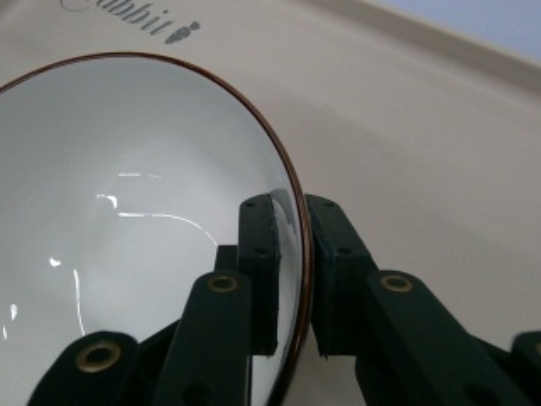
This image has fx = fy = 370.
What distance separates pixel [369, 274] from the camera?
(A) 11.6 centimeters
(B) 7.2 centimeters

B

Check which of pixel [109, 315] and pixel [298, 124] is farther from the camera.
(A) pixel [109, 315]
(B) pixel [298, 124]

B

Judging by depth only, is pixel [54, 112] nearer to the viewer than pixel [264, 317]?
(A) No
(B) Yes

A

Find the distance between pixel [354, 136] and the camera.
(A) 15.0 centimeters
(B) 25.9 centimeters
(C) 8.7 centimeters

A

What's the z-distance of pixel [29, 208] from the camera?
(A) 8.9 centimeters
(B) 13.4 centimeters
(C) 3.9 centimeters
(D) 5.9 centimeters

B

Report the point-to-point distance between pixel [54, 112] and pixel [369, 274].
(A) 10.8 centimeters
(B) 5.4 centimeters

A

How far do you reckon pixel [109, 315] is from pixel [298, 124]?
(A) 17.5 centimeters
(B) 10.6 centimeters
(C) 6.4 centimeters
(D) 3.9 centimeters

B

